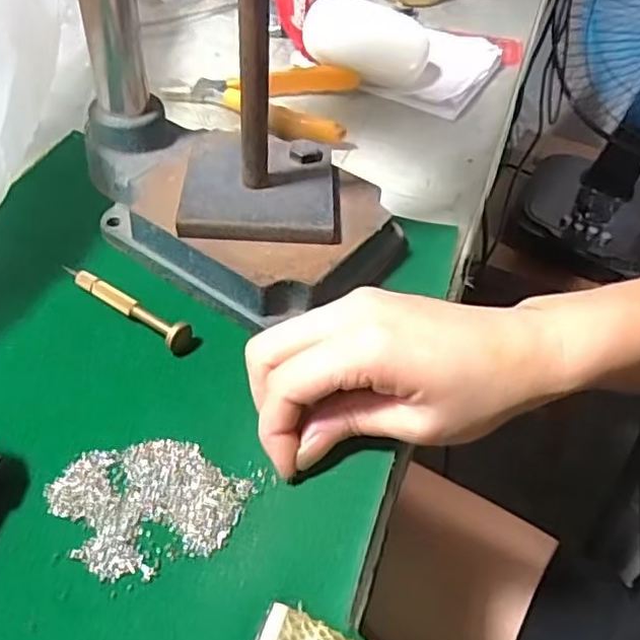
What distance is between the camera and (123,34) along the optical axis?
34.6 centimetres

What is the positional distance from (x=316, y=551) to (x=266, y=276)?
0.131 metres

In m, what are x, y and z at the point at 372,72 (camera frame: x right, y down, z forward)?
(0.039, -0.186, 0.490)

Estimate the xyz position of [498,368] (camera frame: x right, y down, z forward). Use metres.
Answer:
(0.071, 0.019, 0.256)

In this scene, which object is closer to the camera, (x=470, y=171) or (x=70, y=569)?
(x=70, y=569)

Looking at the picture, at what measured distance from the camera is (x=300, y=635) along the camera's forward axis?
0.751ft

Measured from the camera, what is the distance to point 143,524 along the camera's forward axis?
0.836ft

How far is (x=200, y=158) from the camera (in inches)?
14.30

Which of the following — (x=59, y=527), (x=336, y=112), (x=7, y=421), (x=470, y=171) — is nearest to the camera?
(x=59, y=527)

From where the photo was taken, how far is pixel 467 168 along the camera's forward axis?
0.440 meters

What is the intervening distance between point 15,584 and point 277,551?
10.0 centimetres

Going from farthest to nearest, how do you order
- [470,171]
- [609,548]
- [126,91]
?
[609,548]
[470,171]
[126,91]

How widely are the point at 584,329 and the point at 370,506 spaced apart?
0.384 feet

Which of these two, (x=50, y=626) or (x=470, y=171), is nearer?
(x=50, y=626)

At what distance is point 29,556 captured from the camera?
0.243 meters

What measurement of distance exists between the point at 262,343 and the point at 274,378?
2.0 centimetres

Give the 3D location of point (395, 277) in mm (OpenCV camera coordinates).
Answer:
(42, -23, 357)

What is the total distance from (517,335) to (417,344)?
4.6 centimetres

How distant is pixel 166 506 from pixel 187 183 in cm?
17.3

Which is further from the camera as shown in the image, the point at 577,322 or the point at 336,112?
the point at 336,112

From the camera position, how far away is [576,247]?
33.52 inches

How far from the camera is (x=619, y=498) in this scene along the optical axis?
107.0 cm

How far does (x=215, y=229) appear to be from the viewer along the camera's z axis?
325 millimetres
